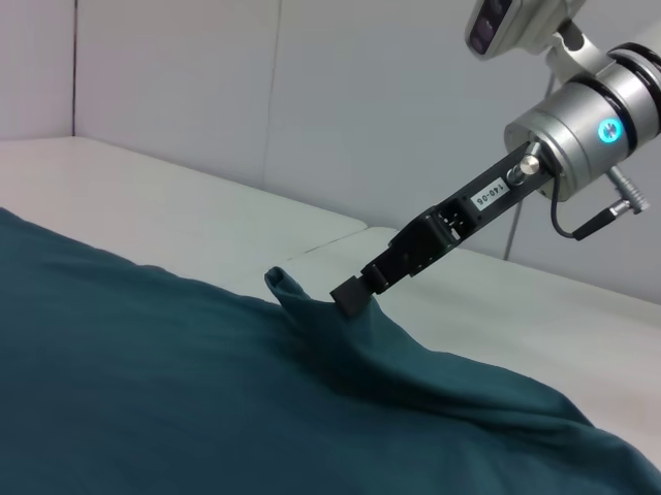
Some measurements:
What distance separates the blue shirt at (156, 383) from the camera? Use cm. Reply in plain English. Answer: The camera sees the blue shirt at (156, 383) at a depth of 41.5 cm.
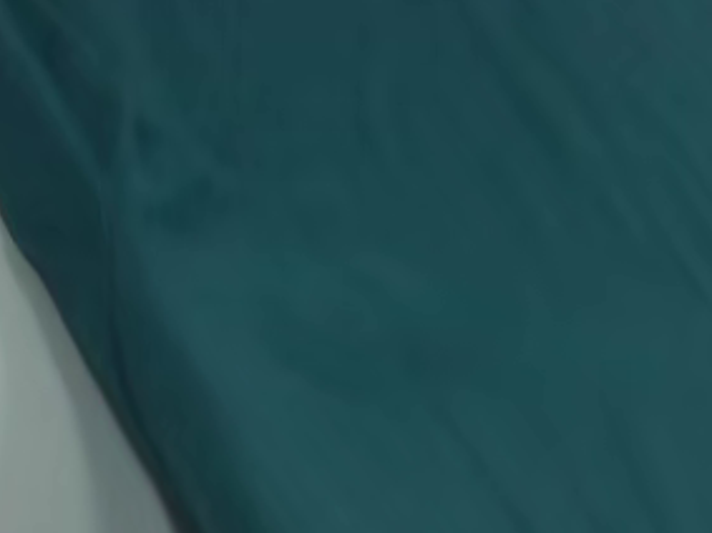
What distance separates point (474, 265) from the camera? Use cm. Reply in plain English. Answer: The camera sees point (474, 265) at a depth of 40.2 cm.
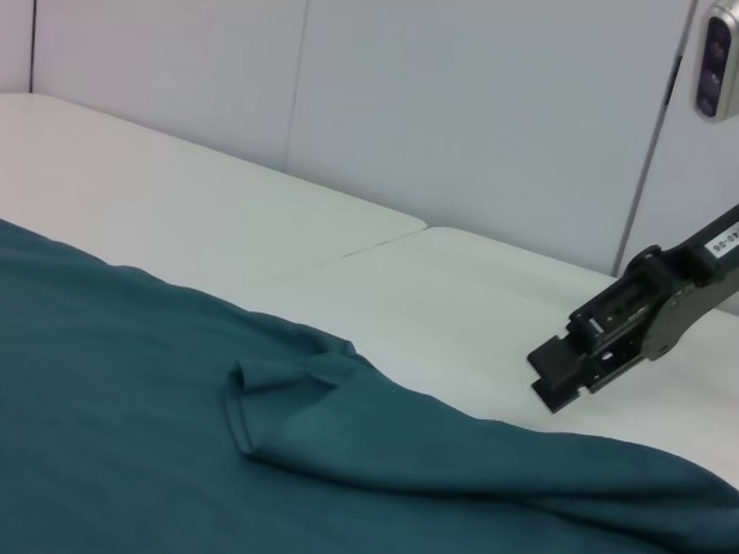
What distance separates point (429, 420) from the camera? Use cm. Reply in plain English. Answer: The camera sees point (429, 420) at a depth of 45.2 cm.
